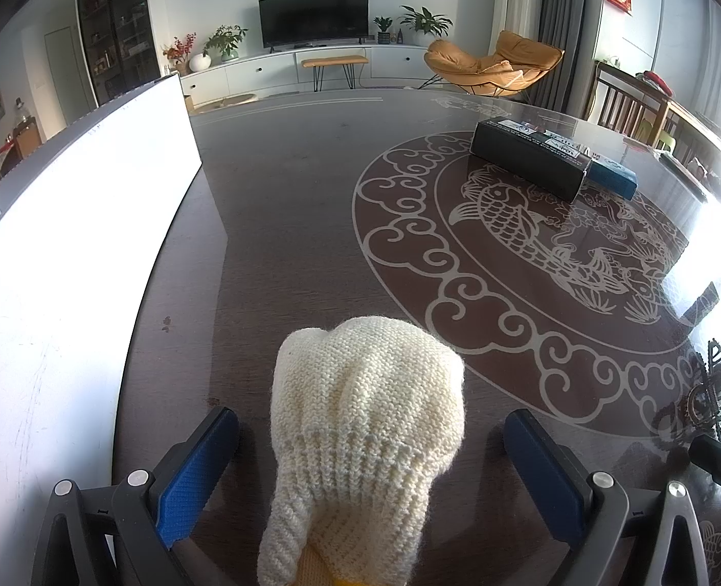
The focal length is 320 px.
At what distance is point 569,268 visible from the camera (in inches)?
6.31

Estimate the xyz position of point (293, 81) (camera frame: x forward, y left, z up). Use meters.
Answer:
(2.095, 0.544, 1.726)

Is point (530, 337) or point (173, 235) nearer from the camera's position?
point (530, 337)

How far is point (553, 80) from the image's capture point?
5.484 feet

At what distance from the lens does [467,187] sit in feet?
0.702

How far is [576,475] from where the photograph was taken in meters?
0.056

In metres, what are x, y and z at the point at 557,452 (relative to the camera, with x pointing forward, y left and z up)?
(0.068, -0.056, -0.044)

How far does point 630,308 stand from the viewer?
140 millimetres

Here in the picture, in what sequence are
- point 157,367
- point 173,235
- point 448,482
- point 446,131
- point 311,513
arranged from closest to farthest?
point 311,513 < point 448,482 < point 157,367 < point 173,235 < point 446,131

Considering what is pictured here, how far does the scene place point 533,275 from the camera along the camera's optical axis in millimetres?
157

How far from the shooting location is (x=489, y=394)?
4.52 inches

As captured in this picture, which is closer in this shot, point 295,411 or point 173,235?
point 295,411

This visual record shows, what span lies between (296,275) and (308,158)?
14.0 cm

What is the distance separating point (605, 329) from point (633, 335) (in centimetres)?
2.4

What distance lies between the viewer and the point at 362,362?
3.24 inches

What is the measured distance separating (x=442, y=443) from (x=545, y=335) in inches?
3.60

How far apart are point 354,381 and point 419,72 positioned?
2.768 meters
